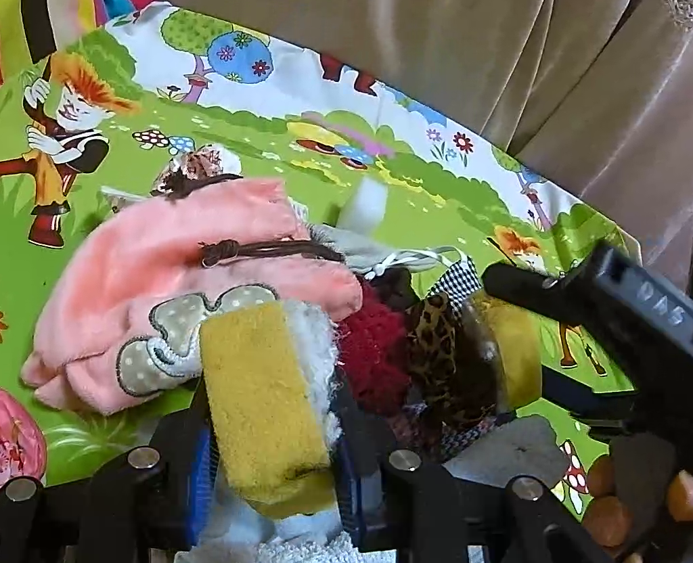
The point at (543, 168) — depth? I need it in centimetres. 73.5
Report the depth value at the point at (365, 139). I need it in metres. 0.588
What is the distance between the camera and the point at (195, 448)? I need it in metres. 0.078
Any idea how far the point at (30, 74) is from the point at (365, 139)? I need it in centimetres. 44.9
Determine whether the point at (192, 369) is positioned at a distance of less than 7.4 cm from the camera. no
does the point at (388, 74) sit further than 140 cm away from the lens no
